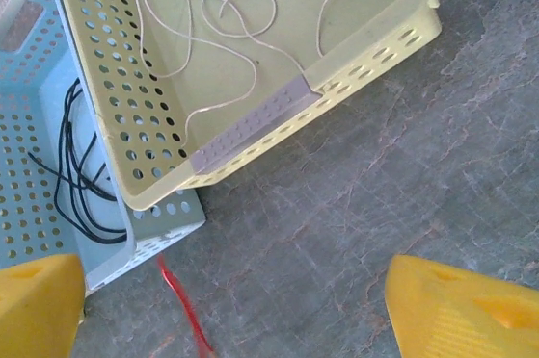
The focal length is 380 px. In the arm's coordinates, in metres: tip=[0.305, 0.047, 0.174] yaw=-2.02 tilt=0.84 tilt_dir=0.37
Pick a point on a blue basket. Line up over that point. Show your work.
Blue basket: at (23, 69)
Going straight down, the gripper lands at: (410, 210)
Offset right in the picture ≈ -0.414 m
Offset up in the picture ≈ 0.139 m
Picture right, in the arm's axes = (cos(yaw), sin(yaw)) = (cos(-2.02), sin(-2.02)) = (-0.434, -0.901)
Picture up, in the arm's axes = (-sin(yaw), cos(yaw)) = (0.901, -0.434)
Move = offset right * picture right + offset up * picture up = -0.414 * (-0.434, -0.901) + 0.139 * (0.901, -0.434) = (0.305, 0.313) m
Goal = tip + move = (0.305, 0.047) + (0.305, 0.313) = (0.610, 0.360) m
Length of the move = sqrt(0.305^2 + 0.313^2) = 0.437 m
Lined up before the move (within 0.02 m)? 0.437 >= 0.02, so no
